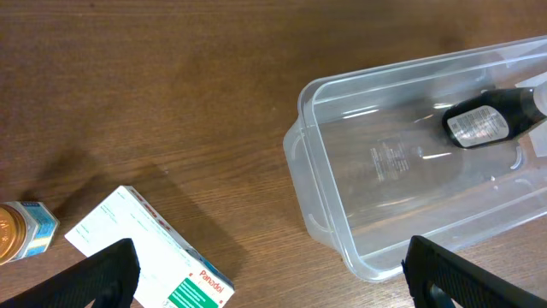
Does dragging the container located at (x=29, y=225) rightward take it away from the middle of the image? no
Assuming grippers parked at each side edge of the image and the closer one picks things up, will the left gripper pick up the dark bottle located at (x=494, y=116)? no
